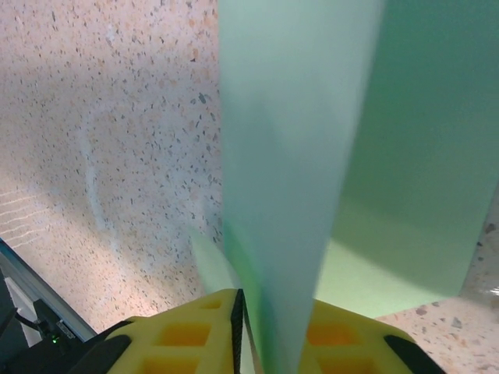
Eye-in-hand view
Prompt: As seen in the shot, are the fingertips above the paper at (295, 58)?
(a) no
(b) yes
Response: (a)

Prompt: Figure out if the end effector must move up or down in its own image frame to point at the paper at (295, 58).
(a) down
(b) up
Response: (b)

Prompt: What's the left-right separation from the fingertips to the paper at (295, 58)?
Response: right by 1.2 cm

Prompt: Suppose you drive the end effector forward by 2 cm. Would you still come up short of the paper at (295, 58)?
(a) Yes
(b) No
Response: (a)

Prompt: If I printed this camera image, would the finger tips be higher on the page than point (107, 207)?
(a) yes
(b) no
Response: (b)

